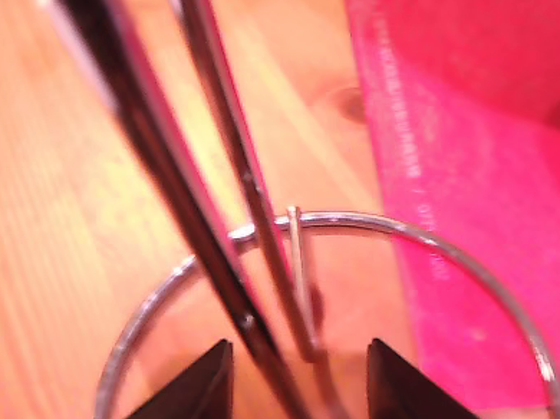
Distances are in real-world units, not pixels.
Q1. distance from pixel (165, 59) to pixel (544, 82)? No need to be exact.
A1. ~15 cm

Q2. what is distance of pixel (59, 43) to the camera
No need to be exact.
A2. ~29 cm

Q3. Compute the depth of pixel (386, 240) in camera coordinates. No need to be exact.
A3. ~22 cm

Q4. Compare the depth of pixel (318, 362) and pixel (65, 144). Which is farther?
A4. Pixel (65, 144)

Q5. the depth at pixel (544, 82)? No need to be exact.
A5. ~24 cm

